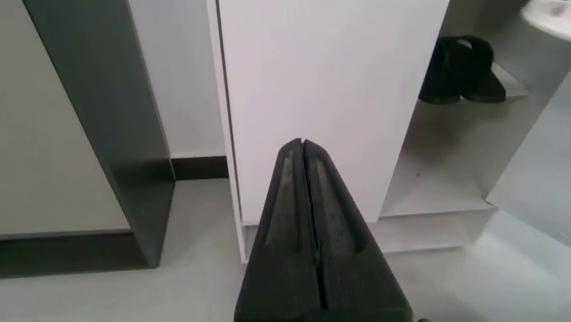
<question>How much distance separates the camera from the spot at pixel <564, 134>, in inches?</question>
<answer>20.1</answer>
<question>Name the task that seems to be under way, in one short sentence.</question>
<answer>The gripper seems to be opening or closing a white cabinet, though it isn't clear which.</answer>
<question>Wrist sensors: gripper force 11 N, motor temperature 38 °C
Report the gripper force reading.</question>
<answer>11 N</answer>
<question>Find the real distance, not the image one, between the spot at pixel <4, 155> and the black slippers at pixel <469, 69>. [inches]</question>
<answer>28.7</answer>
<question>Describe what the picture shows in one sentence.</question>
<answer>A black two-fingered gripper is in front of a white cabinet whose open side holds dark footwear on a shelf, with a grey-and-dark unit to the left and a pale floor below.</answer>
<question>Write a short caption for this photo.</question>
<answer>A dark gripper points towards a white cabinet with an open compartment.</answer>
